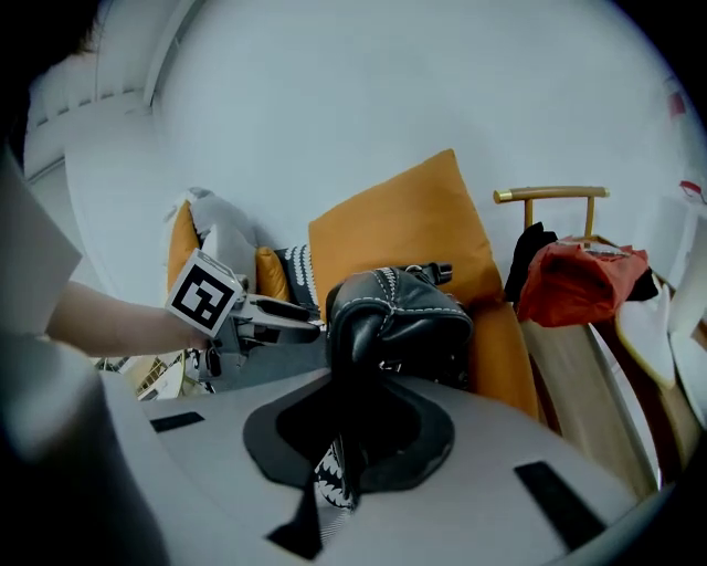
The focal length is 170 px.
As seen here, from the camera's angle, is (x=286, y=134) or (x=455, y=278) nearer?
(x=455, y=278)

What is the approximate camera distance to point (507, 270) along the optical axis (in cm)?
39.7

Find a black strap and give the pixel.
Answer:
[350, 355]

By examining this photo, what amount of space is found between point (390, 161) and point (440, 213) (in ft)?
0.758

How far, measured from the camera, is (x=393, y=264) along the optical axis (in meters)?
0.369

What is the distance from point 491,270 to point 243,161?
1.013m

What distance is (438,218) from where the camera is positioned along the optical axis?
33.0cm

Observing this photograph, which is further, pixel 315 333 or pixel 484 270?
pixel 484 270

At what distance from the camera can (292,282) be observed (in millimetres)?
783

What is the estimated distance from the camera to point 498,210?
34.6 cm

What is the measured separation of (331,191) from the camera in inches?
21.11

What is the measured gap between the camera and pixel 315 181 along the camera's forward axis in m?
0.538

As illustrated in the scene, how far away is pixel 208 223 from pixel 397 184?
688 millimetres

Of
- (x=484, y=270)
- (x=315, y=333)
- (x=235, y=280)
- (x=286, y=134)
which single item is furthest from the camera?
(x=286, y=134)

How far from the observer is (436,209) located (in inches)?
13.09

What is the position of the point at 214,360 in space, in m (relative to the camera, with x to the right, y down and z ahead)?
(-0.195, 0.108, 0.181)

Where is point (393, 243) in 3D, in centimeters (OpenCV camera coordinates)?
(8.8, -9.1, 37.3)

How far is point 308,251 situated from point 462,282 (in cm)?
58.3
